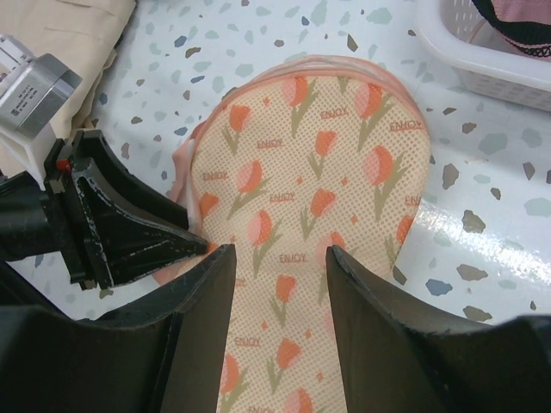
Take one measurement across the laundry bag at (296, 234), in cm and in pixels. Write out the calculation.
Real size: about 16.7 cm
Edges: (200, 234), (406, 234)
Size in the image = 406 - 200 = 206 px
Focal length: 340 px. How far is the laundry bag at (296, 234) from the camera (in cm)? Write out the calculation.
Distance from the camera = focal length * real size / size in the image = 340 * 16.7 / 206 = 27.6 cm
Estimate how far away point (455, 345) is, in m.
0.045
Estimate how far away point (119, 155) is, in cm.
37.4
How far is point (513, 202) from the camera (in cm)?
25.2
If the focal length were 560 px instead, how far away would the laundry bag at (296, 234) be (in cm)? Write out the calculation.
Distance from the camera = focal length * real size / size in the image = 560 * 16.7 / 206 = 45.4 cm
